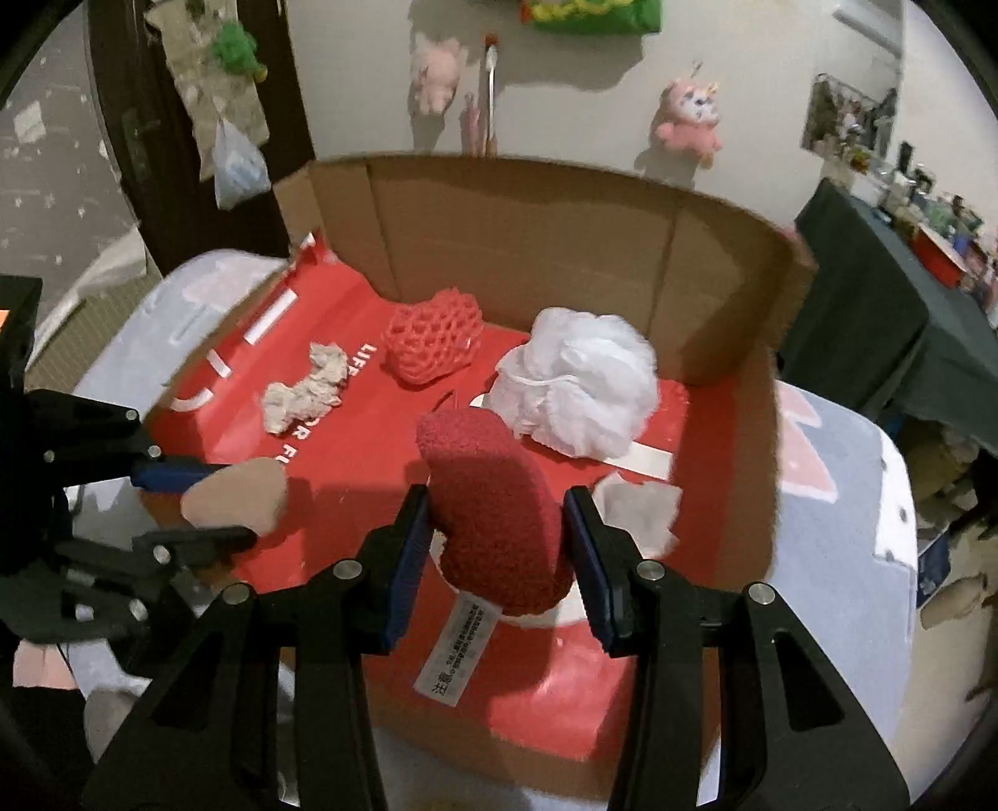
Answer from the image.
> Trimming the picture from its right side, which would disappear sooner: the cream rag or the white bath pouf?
the white bath pouf
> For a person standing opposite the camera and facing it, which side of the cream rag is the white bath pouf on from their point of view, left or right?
left
